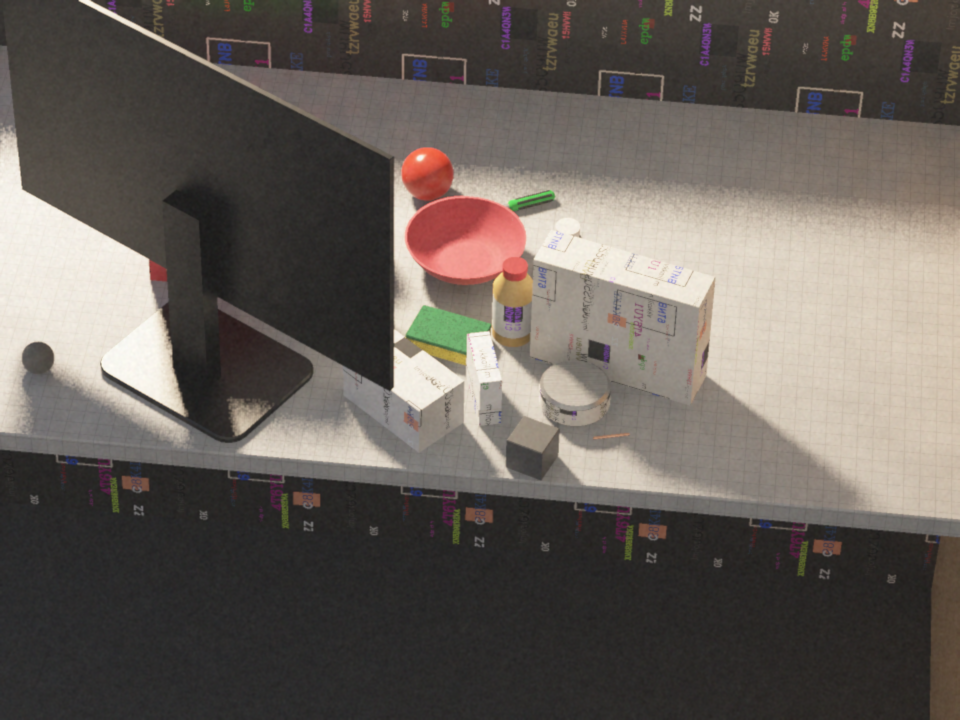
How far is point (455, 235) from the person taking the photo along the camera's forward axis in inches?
164.93

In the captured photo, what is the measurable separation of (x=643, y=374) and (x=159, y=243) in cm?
59.7

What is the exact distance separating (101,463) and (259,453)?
112.7 centimetres

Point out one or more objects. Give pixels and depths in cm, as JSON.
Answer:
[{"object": "bottle", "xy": [512, 304], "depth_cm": 400.7}, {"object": "block", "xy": [532, 448], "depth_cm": 386.9}]

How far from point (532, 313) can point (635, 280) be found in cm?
15.1

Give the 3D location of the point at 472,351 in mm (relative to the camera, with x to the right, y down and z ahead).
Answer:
(-9, -10, 3946)

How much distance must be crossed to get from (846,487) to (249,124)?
0.83 metres

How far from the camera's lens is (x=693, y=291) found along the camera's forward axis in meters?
3.90

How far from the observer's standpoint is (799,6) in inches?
167.83

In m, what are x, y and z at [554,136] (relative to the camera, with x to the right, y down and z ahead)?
(0.097, -0.291, 4.341)

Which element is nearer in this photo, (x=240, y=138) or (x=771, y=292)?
(x=240, y=138)

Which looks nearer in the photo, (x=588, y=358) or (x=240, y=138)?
(x=240, y=138)

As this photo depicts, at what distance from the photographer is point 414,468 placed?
3.91 metres

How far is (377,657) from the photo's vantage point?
4.88 metres

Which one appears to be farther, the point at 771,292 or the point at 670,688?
the point at 670,688

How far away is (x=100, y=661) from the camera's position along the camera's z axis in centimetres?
486.4

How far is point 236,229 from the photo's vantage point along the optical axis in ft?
12.48

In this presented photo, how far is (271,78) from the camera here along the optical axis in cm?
441.4
